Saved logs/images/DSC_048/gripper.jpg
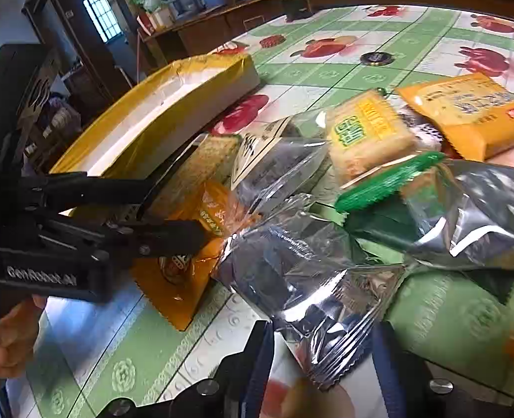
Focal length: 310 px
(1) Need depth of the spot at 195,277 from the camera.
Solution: Approx. 16.3 centimetres.
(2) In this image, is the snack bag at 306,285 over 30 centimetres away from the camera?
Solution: No.
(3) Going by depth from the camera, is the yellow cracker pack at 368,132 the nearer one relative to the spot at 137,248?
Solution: No.
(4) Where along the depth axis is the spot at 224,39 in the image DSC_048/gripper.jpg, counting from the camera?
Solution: Approx. 141.4 centimetres.
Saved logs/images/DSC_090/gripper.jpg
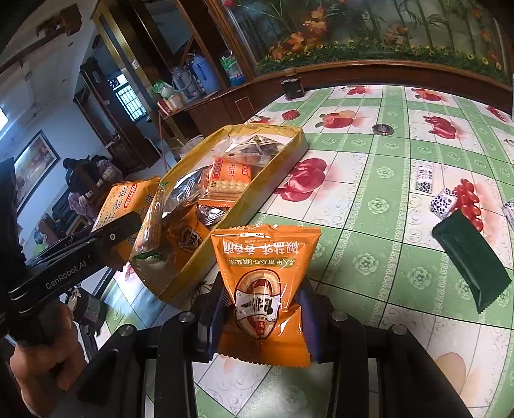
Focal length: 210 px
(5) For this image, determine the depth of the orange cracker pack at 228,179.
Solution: Approx. 26.7 centimetres.
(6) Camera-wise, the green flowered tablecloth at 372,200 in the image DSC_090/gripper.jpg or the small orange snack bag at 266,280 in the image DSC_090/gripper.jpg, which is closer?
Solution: The small orange snack bag.
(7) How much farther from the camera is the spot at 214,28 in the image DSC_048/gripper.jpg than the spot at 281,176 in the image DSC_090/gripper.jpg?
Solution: 111.9 centimetres.
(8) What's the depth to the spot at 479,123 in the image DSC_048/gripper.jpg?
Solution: Approx. 14.4 centimetres.
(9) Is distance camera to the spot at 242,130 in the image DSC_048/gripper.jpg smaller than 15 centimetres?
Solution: No.
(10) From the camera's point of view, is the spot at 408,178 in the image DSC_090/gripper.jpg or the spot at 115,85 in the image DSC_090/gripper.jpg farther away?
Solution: The spot at 115,85 in the image DSC_090/gripper.jpg.
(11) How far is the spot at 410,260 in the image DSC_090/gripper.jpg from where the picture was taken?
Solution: Approx. 13.7 centimetres.
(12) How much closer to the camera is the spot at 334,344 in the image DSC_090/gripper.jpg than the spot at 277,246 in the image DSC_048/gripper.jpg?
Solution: 7.1 centimetres.
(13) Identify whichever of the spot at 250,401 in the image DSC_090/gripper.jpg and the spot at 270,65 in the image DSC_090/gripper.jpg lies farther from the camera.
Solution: The spot at 270,65 in the image DSC_090/gripper.jpg.
